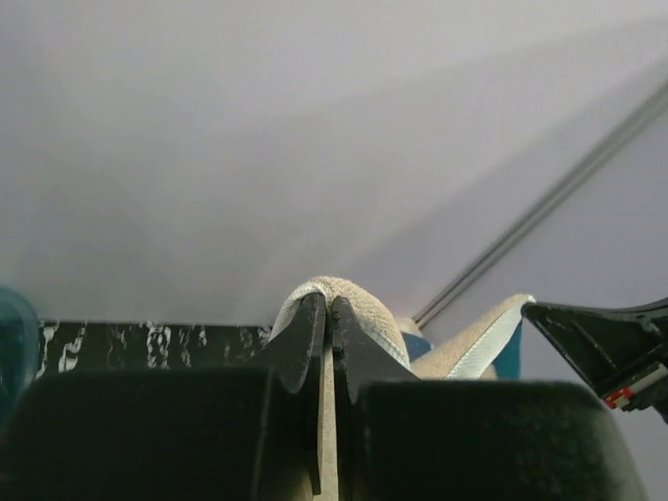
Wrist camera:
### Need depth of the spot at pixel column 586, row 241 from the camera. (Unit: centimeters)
Around 79.9 cm.

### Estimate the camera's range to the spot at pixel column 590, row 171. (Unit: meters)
It's 0.807 m away.

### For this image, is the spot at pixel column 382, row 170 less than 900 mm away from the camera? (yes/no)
Yes.

